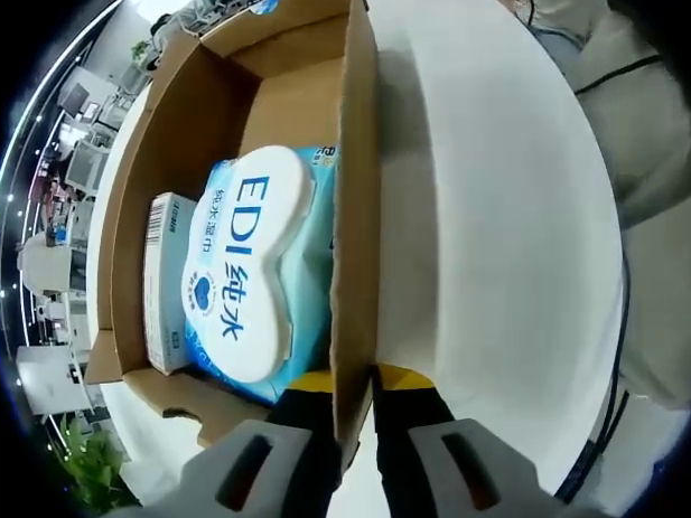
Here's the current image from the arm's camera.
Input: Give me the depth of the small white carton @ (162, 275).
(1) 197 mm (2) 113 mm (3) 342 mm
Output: 2
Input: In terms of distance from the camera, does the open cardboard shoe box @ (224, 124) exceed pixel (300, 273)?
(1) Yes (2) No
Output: 1
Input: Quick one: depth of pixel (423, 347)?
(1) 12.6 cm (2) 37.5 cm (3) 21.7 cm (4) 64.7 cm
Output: 1
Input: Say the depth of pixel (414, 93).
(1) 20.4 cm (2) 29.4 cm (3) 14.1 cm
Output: 3
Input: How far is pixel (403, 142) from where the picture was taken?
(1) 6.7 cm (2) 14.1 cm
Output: 2
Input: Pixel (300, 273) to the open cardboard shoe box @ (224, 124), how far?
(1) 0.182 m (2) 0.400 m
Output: 1
